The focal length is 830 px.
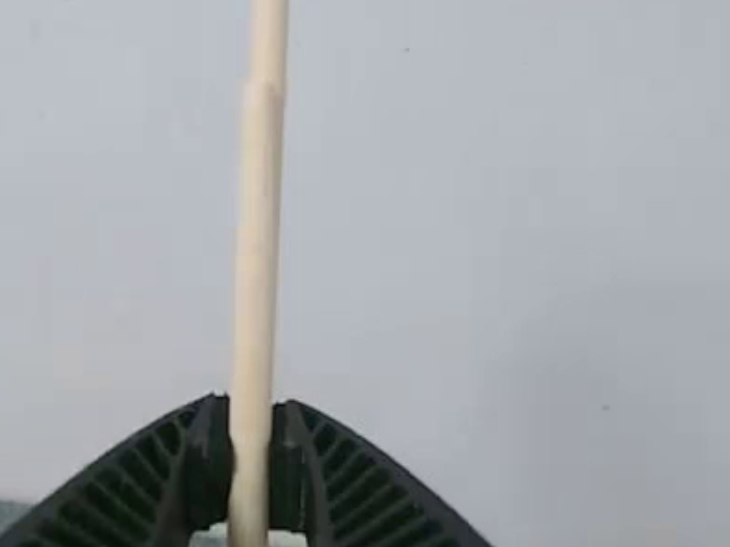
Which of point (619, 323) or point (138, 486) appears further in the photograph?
point (619, 323)

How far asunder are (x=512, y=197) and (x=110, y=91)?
19.0 centimetres

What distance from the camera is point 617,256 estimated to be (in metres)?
0.388

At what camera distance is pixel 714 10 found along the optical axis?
1.100 feet

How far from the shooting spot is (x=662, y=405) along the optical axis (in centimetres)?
42.1

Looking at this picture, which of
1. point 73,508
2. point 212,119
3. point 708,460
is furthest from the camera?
point 708,460

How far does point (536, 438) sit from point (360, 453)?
13.53 inches

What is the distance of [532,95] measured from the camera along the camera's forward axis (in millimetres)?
358

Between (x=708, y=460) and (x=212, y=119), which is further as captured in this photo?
(x=708, y=460)

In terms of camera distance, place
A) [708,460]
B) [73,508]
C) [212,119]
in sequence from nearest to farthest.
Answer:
[73,508], [212,119], [708,460]

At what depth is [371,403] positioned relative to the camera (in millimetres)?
441

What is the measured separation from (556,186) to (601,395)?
0.114 meters

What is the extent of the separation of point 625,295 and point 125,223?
242 millimetres

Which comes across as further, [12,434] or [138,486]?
[12,434]

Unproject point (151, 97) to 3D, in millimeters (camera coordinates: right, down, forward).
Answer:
(-98, -81, 376)

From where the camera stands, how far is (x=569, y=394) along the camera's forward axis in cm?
42.4

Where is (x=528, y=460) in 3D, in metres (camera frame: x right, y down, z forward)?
(0.085, 0.098, 0.446)

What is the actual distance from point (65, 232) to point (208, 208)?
7.9 centimetres

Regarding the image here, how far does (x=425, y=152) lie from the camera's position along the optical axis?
0.374 meters

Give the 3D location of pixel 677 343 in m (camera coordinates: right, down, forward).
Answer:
(0.146, 0.033, 0.405)

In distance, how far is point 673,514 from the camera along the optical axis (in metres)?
0.450

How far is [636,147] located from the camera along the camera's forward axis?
14.31 inches
